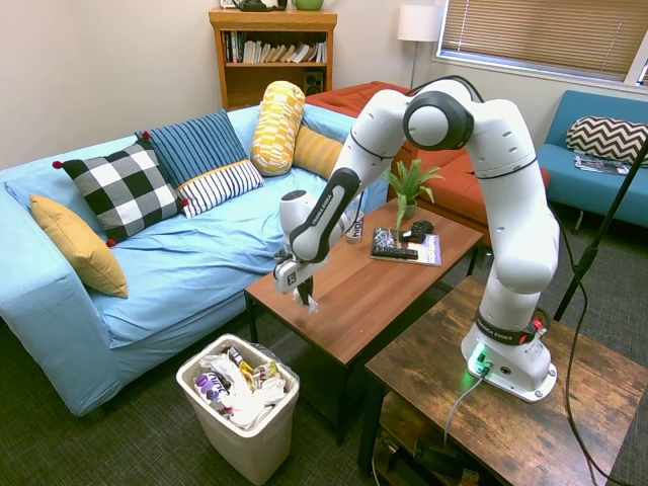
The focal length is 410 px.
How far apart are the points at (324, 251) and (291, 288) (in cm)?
21.0
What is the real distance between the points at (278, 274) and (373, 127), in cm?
44.7
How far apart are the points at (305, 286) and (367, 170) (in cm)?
42.6
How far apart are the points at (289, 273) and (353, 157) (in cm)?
37.4
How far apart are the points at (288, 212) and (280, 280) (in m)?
0.180
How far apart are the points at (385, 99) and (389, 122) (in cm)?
4.2
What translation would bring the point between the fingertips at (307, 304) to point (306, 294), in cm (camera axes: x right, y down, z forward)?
-0.1, -3.4, -3.5
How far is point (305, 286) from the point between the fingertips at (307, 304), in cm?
7.5
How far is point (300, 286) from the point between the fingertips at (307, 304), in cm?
8.7
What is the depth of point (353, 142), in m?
0.833
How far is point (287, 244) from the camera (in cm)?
104.2
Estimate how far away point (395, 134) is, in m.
0.792
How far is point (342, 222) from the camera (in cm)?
98.8
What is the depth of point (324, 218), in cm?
87.7
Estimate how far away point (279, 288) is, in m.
1.049
